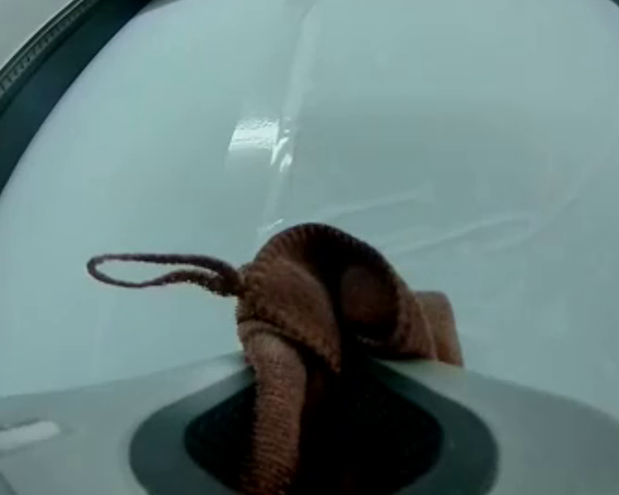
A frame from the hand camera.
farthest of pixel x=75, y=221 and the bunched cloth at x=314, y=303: Pixel x=75, y=221
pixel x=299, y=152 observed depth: 0.162 m
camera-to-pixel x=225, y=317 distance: 0.134 m
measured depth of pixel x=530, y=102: 0.142 m
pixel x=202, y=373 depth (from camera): 0.078 m
